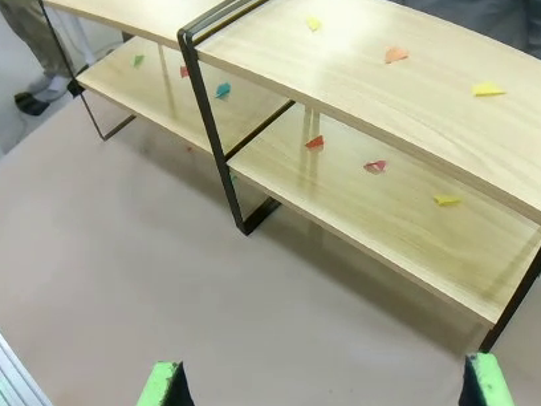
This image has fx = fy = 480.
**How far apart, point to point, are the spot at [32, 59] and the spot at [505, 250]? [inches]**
~130.3 inches.

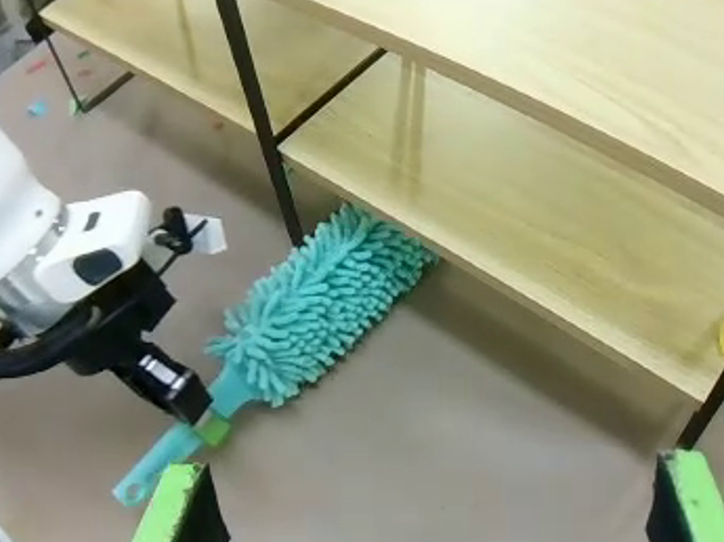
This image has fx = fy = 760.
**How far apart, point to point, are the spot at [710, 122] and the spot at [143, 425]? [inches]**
~21.5 inches.

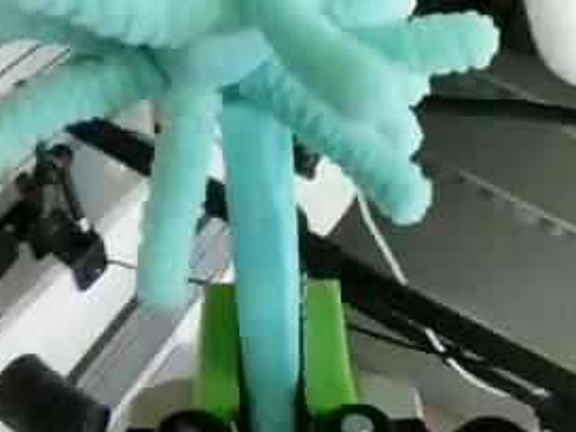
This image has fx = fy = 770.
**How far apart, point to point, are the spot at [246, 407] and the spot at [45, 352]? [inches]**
~27.8 inches.

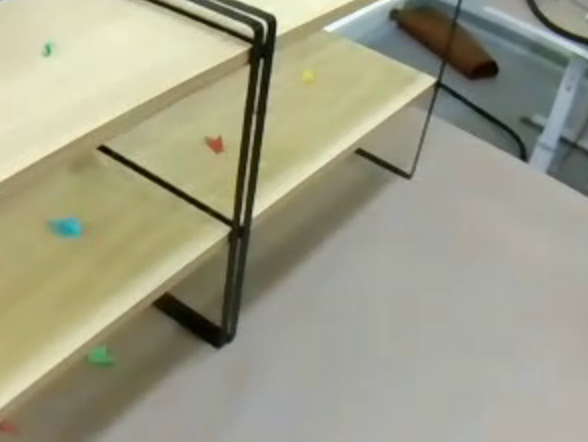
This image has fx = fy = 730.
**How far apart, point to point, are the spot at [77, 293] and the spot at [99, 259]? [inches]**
~1.7 inches.

